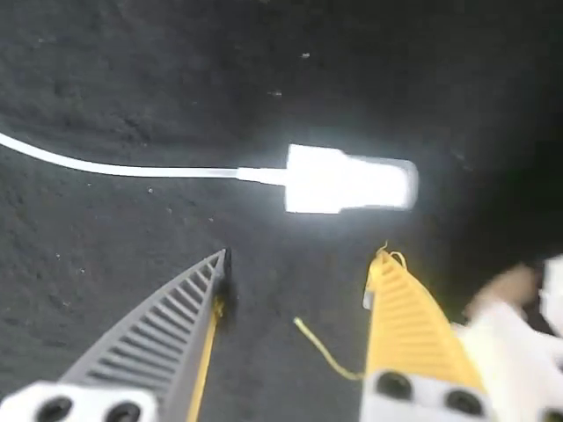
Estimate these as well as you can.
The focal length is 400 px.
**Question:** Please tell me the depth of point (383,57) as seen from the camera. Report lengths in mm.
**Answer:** 138

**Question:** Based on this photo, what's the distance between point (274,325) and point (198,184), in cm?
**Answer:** 7.4

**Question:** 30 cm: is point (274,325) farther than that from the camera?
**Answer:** No.

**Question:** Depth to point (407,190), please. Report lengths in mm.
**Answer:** 154

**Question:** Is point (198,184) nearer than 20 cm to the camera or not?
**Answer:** Yes.

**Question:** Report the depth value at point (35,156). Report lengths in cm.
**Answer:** 15.9

